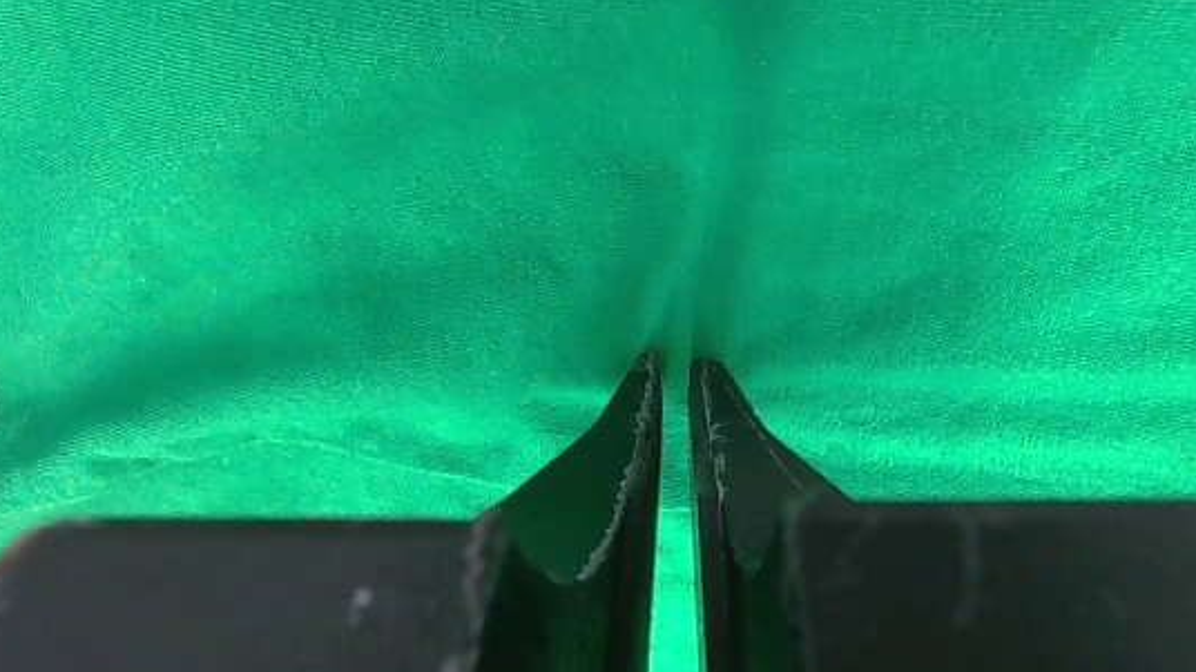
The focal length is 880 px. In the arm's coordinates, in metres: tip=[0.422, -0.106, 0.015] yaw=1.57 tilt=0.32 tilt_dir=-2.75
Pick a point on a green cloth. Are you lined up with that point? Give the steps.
Green cloth: pixel (1027, 210)
Where the gripper would land: (682, 365)
Offset right in the picture ≈ 0.050 m
Offset up in the picture ≈ 0.035 m
Picture right, in the arm's axes = (cos(yaw), sin(yaw)) = (cos(1.57), sin(1.57)) = (0.001, 1.000)
Picture up, in the arm's axes = (-sin(yaw), cos(yaw)) = (-1.000, 0.001)
Move = offset right × picture right + offset up × picture up = 0.050 × (0.001, 1.000) + 0.035 × (-1.000, 0.001) = (-0.035, 0.050) m
Target = tip + move = (0.422, -0.106) + (-0.035, 0.050) = (0.387, -0.056) m
Distance to move = √((-0.035)² + 0.050²) = 0.061 m
Lined up (within 0.02 m)? 0.061 ≥ 0.02, so no
